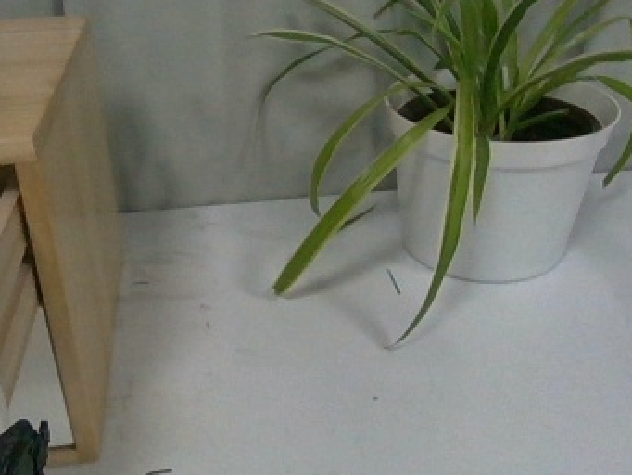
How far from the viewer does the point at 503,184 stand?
1.834 ft

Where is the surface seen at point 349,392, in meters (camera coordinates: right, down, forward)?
(0.022, 0.105, 0.502)

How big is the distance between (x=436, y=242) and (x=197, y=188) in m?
0.240

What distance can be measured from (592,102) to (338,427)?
0.343 meters

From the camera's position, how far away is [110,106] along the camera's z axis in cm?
65.0

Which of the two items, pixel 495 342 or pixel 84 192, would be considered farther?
pixel 495 342

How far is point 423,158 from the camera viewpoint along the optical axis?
0.582 meters

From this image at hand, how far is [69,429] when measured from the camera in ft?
1.374

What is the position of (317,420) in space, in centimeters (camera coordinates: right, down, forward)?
(0.1, 11.9, 47.8)

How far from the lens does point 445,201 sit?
58.6cm

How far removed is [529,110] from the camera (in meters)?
0.614

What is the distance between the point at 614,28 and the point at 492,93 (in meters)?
0.147

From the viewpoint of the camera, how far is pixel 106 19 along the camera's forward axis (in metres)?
0.610

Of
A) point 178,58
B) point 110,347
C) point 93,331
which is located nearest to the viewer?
point 93,331

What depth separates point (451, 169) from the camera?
516mm

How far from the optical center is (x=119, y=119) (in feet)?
2.161

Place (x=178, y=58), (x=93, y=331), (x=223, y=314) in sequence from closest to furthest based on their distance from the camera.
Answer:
(x=93, y=331), (x=223, y=314), (x=178, y=58)

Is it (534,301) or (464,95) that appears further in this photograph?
(534,301)

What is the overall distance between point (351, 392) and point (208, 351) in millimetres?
110

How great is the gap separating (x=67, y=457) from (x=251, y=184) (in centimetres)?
35.5

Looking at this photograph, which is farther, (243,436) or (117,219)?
(117,219)

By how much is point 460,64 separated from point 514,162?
88mm

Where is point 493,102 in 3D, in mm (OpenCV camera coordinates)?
(140, -106, 603)
